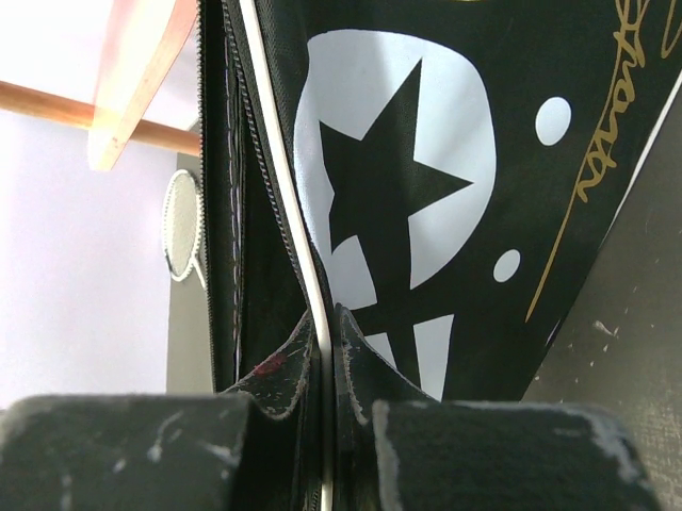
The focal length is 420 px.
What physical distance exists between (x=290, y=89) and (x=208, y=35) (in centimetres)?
2.5

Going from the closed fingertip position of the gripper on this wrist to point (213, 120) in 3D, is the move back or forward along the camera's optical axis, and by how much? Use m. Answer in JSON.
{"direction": "back", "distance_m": 0.038}

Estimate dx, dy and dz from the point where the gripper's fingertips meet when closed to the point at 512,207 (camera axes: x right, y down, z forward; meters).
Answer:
(0.076, -0.042, 0.026)

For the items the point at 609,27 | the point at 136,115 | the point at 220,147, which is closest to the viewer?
the point at 220,147

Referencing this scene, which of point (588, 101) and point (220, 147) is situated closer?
point (220, 147)

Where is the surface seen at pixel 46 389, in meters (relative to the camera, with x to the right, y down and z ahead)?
(-0.517, 0.228, 0.724)

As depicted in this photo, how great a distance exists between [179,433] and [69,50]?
2.580ft

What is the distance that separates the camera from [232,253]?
126 mm

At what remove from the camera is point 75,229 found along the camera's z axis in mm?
783

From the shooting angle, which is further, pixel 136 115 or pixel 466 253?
pixel 136 115

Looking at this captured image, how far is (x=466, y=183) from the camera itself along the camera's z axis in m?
0.16

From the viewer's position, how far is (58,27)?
58.0 centimetres

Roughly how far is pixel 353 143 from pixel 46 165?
853mm

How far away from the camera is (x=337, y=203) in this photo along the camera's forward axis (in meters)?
0.13

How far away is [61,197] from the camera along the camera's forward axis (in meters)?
0.78

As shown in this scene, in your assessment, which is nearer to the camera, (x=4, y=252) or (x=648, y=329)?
(x=648, y=329)

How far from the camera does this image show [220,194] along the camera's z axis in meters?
0.12

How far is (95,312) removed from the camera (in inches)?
30.93

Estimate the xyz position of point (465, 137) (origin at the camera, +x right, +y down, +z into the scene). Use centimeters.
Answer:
(4.4, -4.3, 14.9)

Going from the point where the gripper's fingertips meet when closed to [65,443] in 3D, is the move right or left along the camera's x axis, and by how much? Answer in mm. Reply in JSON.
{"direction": "left", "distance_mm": 17}

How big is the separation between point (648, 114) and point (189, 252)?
0.69 m

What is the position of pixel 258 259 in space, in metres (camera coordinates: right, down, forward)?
(-0.025, 0.000, 0.128)

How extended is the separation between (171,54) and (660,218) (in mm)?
310

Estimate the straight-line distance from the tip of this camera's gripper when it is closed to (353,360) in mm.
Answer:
53

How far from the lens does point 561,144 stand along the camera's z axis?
177 millimetres

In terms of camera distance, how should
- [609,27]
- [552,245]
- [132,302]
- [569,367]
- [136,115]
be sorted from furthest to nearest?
[132,302], [136,115], [569,367], [552,245], [609,27]

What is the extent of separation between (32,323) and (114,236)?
0.21 metres
